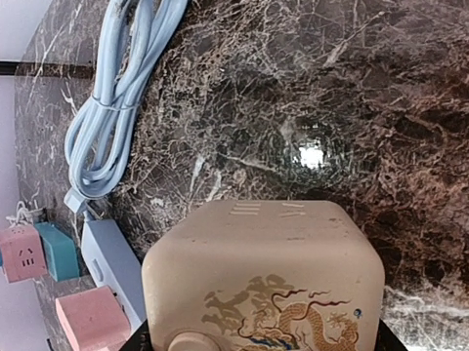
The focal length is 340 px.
Query: Turned a quarter turn clockwise, would the beige cube near 265,296 sit above the teal cube near 56,251 in the picture? Answer in JSON.
Result: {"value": "no"}
Query: If the arm must grab whichever item is horizontally nearer the left edge of the image, which does it take, the beige cube near 265,296 or the teal cube near 56,251? Answer in JSON.
Result: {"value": "the teal cube"}
